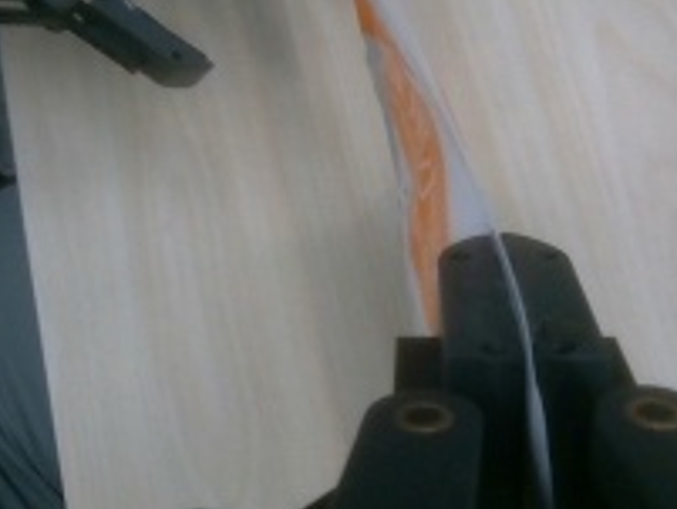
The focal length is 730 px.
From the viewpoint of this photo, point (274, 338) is 27.8 cm away.
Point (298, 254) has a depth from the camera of 28.2 cm.
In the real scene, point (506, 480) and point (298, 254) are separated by 20.7 cm, point to point.
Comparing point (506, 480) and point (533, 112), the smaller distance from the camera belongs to point (506, 480).
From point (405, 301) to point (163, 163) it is 11.4 cm.
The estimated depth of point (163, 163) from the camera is 30.4 cm.
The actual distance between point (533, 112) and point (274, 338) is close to 12.9 cm.
